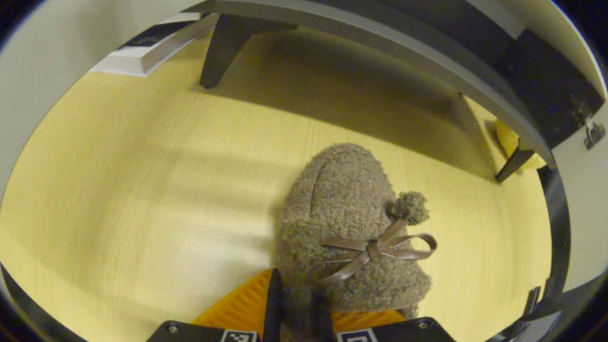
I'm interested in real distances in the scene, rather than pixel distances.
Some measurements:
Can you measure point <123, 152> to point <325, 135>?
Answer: approx. 198 mm
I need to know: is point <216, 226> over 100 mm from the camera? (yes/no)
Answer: yes
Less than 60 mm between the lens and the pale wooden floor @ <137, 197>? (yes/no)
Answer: no
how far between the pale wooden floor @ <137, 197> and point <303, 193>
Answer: approx. 131 mm
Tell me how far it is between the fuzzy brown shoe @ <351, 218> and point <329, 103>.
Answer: approx. 180 mm
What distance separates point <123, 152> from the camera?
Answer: approx. 151 mm
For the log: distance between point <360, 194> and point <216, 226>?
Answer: approx. 105 mm
